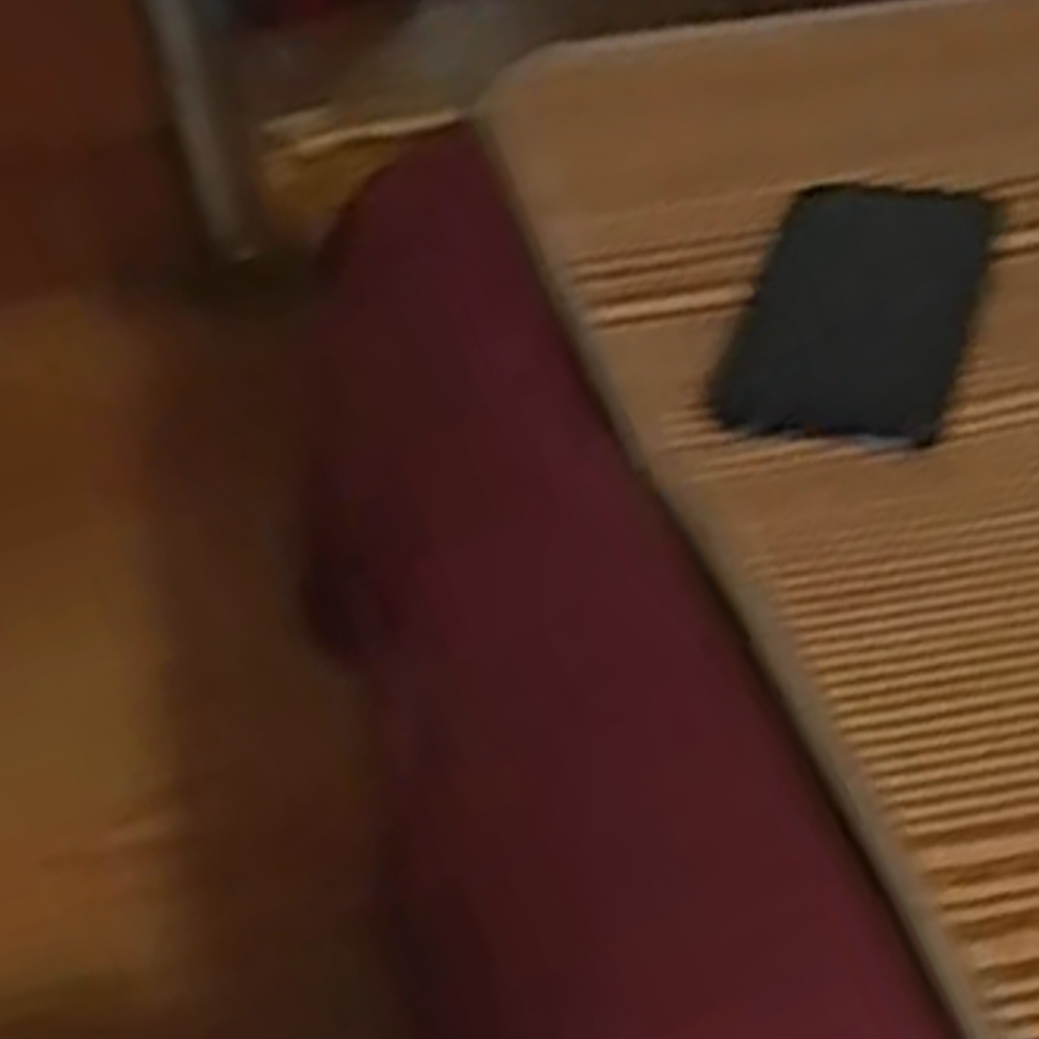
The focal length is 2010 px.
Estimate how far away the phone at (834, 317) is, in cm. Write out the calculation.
Opposite edges: (711, 420), (1000, 206)
True size across the view ≈ 13.0 cm
Size in pixels = √((1000 − 711)² + (420 − 206)²) = 360 px
Depth = focal length × true size ÷ size in pixels = 2010 × 13.0 ÷ 360 = 72.6 cm
